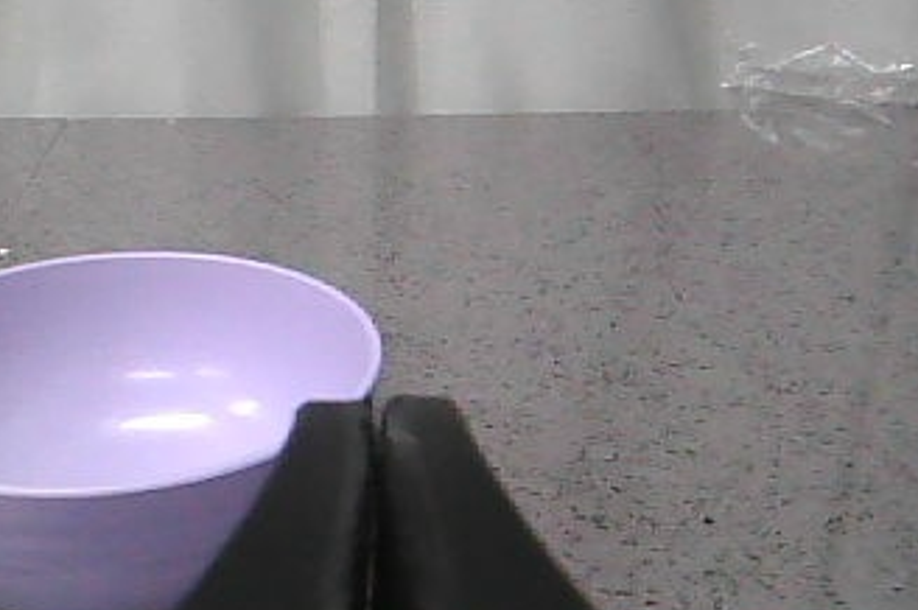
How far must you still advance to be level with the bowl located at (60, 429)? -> 23.1 cm.
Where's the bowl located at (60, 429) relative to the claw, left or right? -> Pretty sure it's left.
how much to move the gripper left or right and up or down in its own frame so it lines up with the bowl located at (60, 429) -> Go 8.5 cm left and 13.7 cm down.
